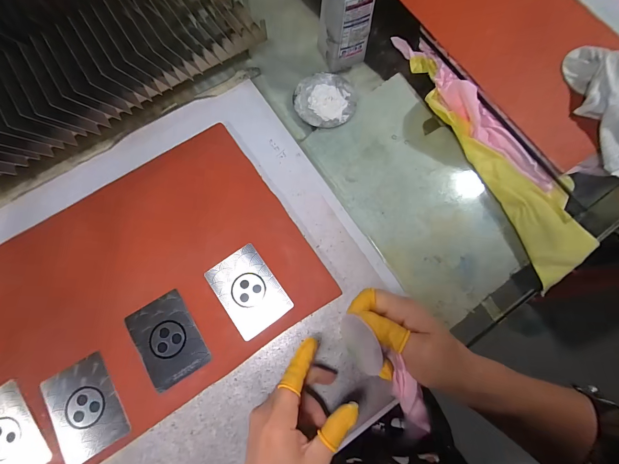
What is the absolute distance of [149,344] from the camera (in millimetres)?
310

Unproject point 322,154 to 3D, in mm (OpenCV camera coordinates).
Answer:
(17, -101, 388)

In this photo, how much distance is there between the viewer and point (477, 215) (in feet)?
1.213

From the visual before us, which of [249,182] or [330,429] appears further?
[249,182]

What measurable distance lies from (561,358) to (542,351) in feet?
0.178

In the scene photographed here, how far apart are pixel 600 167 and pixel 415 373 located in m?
0.350

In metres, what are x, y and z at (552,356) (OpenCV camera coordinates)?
(0.898, 0.459, 1.094)

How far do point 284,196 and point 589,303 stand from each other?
53.70 inches

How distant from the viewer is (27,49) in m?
0.301

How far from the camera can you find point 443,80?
1.302ft

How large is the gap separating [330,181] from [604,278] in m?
1.222

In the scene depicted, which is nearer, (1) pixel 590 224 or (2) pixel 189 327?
(2) pixel 189 327

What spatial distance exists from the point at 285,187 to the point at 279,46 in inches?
9.12

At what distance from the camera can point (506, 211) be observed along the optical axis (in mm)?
364

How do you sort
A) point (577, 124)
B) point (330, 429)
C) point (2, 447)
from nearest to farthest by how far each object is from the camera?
point (330, 429)
point (2, 447)
point (577, 124)

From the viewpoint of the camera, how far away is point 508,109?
0.405 meters

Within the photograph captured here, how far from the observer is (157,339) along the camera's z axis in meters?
0.312

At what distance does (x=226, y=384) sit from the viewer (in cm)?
31.1

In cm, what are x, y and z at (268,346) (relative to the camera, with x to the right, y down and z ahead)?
(-4.4, 12.4, 32.1)

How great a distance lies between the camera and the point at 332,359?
0.320 metres

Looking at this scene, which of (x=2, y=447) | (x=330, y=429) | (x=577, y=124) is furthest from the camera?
(x=577, y=124)

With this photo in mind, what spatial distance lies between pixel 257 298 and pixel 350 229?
13.4 centimetres
